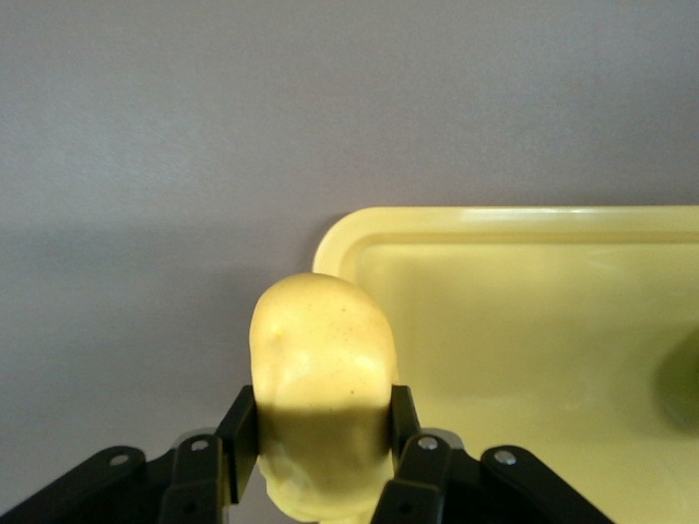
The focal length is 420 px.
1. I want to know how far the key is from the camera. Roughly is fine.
Not in view
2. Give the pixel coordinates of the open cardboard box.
Not found
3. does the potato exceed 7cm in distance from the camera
Yes
